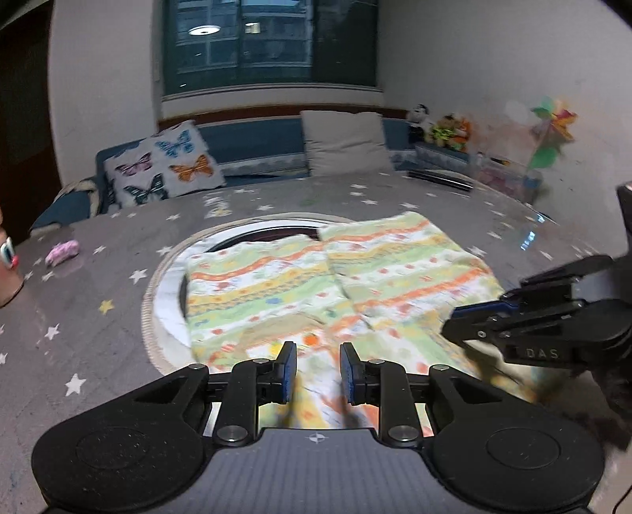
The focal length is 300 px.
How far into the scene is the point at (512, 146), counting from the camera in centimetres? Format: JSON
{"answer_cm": 142.9}
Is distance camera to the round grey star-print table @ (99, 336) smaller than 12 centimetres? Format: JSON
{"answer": false}
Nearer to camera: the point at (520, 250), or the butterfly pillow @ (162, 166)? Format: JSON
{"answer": "point at (520, 250)"}
